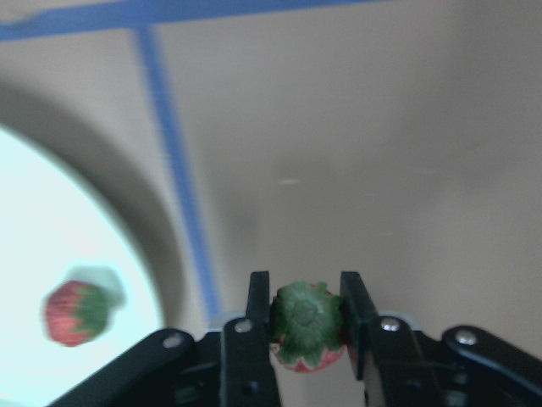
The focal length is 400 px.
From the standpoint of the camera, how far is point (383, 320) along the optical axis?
0.377 ft

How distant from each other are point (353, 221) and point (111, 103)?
0.119 metres

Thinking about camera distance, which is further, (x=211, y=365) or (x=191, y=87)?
(x=191, y=87)

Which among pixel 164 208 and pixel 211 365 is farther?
pixel 164 208

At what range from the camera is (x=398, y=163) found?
169mm

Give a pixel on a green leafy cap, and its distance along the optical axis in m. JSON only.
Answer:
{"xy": [306, 326], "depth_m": 0.130}

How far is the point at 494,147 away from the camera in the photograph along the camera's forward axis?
0.533 feet

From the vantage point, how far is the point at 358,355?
120 mm

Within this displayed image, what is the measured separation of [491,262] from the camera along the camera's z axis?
0.603ft

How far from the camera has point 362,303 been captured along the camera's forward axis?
0.127 metres

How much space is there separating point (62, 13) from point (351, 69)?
0.116m

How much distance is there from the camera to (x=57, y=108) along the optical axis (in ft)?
0.564

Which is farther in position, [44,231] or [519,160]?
[44,231]

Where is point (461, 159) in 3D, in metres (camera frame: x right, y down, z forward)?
(0.077, -0.018, 0.166)

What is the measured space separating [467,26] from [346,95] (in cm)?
4.9

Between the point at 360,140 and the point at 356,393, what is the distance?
0.482ft

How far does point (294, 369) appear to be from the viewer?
13.0 cm

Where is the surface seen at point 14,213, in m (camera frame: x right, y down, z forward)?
(-0.128, 0.006, 0.193)
